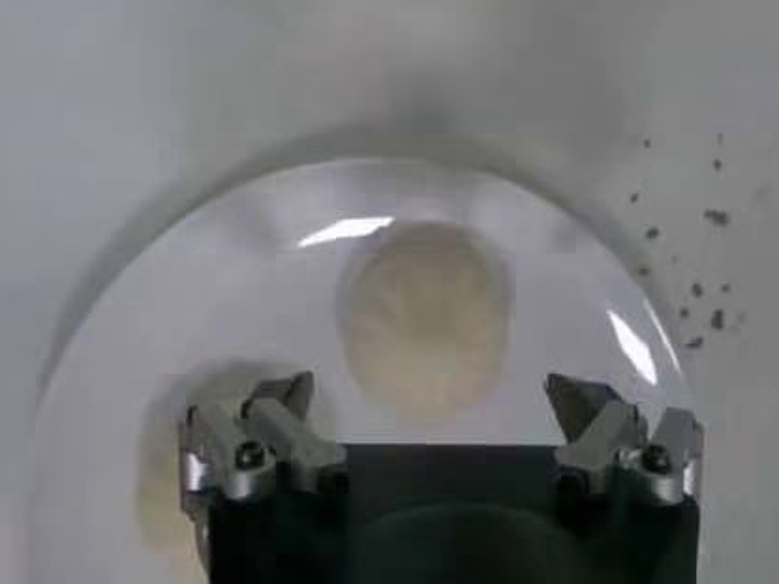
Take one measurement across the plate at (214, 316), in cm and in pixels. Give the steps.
Real size ~ 27.4 cm
Edges: (36, 446), (604, 246)
Apparent size = sqrt((604 - 36)**2 + (446 - 246)**2) = 602 px
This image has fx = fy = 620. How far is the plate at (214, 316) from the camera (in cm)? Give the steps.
Distance = focal length * real size / apparent size = 620 * 27.4 / 602 = 28.2 cm
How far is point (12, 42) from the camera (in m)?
0.295
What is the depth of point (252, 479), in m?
0.143
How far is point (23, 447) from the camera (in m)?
0.283
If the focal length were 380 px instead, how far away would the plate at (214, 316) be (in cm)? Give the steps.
Distance = focal length * real size / apparent size = 380 * 27.4 / 602 = 17.3 cm
